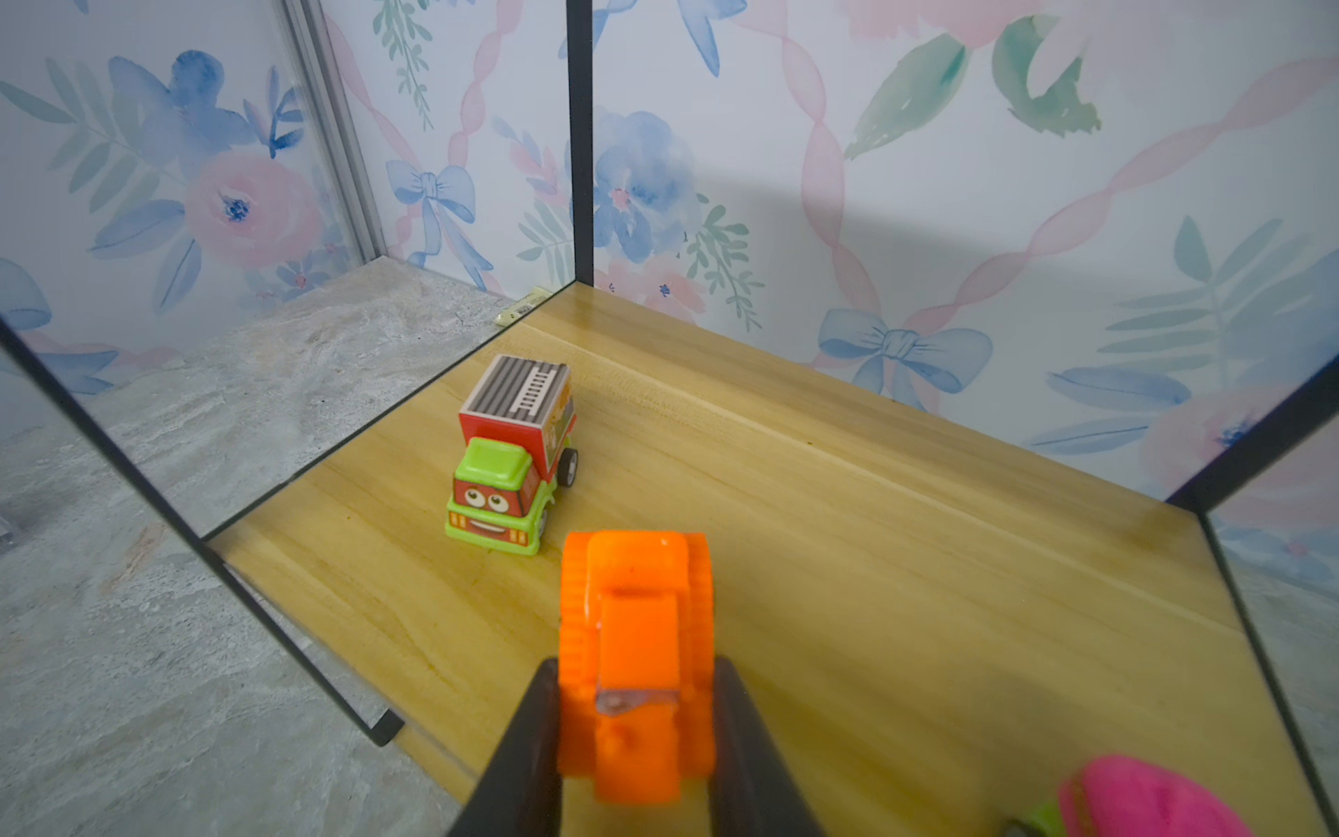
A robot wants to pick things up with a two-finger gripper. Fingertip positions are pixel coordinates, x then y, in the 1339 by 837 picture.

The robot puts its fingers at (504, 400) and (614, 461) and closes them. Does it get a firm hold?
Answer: Yes

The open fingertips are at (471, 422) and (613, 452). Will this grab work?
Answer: Yes

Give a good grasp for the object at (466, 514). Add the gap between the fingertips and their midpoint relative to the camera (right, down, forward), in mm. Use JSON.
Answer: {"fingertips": [[448, 460], [593, 496]], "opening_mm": 52, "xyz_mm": [-38, 19, 158]}

